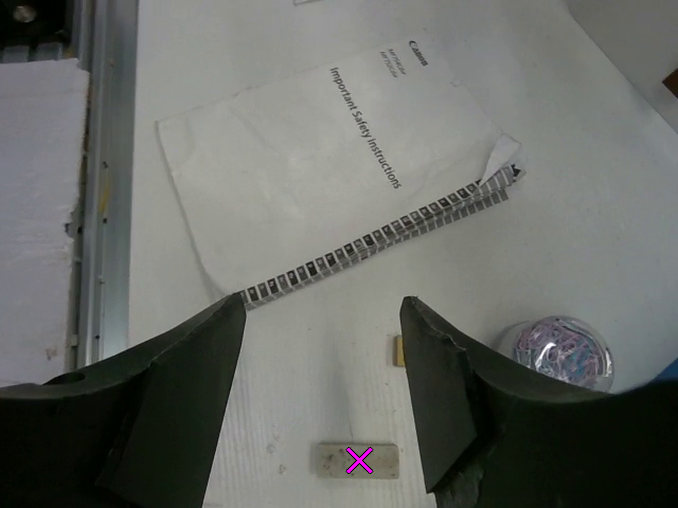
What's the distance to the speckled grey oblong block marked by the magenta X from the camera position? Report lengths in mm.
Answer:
273mm
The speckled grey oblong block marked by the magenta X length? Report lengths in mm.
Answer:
56mm
